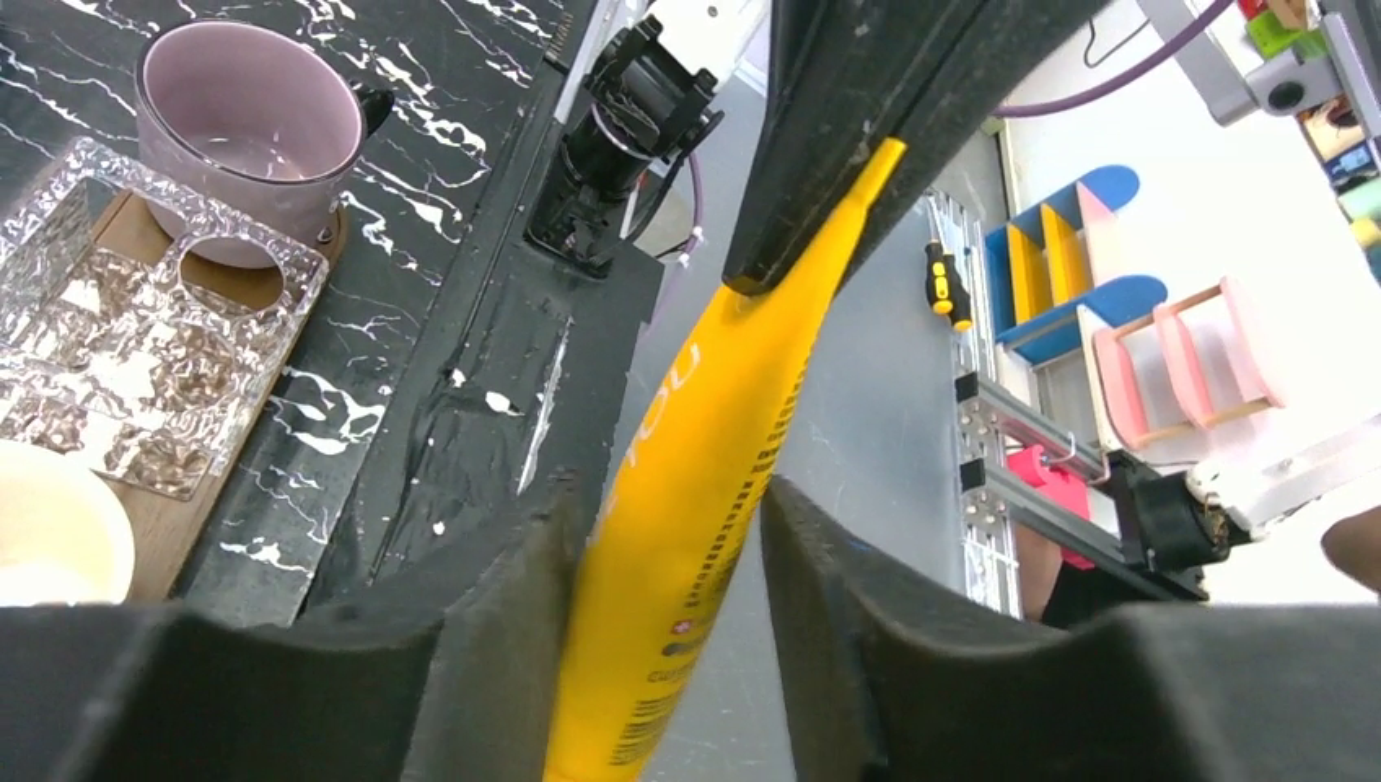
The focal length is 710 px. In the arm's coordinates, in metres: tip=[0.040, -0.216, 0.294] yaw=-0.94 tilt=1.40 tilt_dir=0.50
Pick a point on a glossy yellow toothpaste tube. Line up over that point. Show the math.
Glossy yellow toothpaste tube: at (697, 465)
Spot straight below the gripper: (350, 643)
Error right in the picture ≈ -0.019 m, ignoring height (the point only appears right of the landing spot because of the viewpoint)
Error up in the picture ≈ -0.013 m, ignoring height (the point only appears above the landing spot because of the viewpoint)
Picture right, in the arm's axes = (cos(yaw), sin(yaw)) = (cos(-0.94), sin(-0.94)) = (0.590, -0.808)
Picture up, in the arm's axes = (-sin(yaw), cos(yaw)) = (0.808, 0.590)
Move = error right * picture right + error up * picture up = -0.019 * (0.590, -0.808) + (-0.013) * (0.808, 0.590) = (-0.022, 0.008) m
New position = tip + move = (0.040, -0.216) + (-0.022, 0.008) = (0.018, -0.208) m
Length of the move = sqrt((-0.022)^2 + 0.008^2) = 0.023 m
Lined up already (within 0.02 m)? 0.023 >= 0.02, so no
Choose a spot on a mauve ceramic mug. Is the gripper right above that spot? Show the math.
Mauve ceramic mug: at (256, 123)
Spot straight below the gripper: (350, 643)
Error right in the picture ≈ -0.111 m
Error up in the picture ≈ 0.246 m
Picture right, in the arm's axes = (cos(yaw), sin(yaw)) = (cos(-0.94), sin(-0.94)) = (0.590, -0.808)
Picture up, in the arm's axes = (-sin(yaw), cos(yaw)) = (0.808, 0.590)
Move = error right * picture right + error up * picture up = -0.111 * (0.590, -0.808) + 0.246 * (0.808, 0.590) = (0.133, 0.235) m
New position = tip + move = (0.040, -0.216) + (0.133, 0.235) = (0.173, 0.019) m
Length of the move = sqrt(0.133^2 + 0.235^2) = 0.270 m
Lined up (within 0.02 m)? 0.270 >= 0.02, so no
